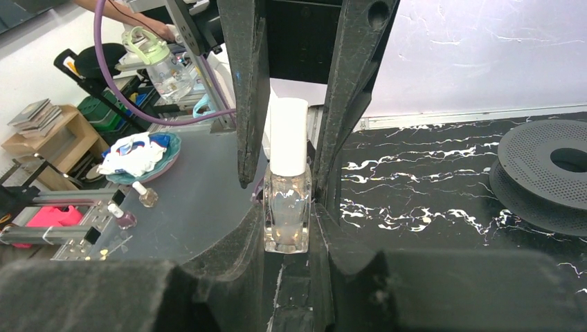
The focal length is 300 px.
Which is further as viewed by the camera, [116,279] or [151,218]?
[151,218]

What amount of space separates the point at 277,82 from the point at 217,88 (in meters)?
0.157

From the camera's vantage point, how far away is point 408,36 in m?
0.657

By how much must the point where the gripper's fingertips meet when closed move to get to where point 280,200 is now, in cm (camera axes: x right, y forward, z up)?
(0.2, -2.3, 0.5)

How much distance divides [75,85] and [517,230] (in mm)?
2669

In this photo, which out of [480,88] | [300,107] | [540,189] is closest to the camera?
[300,107]

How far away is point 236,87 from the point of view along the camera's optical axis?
130 millimetres

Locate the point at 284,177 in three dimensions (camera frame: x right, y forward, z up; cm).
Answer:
(-0.4, 12.6, -0.3)

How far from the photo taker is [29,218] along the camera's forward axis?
0.777 metres

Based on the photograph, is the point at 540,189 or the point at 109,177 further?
the point at 109,177

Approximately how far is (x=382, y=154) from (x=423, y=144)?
90 millimetres

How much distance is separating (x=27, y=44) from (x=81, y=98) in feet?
1.418

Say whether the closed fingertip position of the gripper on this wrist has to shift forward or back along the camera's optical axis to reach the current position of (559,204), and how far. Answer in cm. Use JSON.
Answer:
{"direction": "forward", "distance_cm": 27.0}

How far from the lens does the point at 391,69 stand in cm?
72.1

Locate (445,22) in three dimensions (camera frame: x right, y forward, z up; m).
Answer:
(0.318, 0.624, 0.308)

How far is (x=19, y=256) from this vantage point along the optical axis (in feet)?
2.410

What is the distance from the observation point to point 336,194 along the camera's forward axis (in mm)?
607

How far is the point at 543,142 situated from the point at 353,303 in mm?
612

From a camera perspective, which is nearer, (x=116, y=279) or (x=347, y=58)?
(x=116, y=279)

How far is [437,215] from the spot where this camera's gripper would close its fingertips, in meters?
0.461

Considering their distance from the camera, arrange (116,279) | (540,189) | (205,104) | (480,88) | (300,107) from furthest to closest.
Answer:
(205,104) > (480,88) > (540,189) > (300,107) > (116,279)

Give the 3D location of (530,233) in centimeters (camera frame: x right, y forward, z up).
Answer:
(37.2, 46.7, -10.1)

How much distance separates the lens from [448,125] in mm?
674

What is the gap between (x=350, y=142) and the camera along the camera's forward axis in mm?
706

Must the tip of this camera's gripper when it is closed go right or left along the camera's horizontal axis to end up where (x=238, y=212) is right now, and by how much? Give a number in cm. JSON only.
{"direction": "left", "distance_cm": 10.9}

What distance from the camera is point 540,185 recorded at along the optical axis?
446 mm

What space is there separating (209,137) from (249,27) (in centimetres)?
75.8
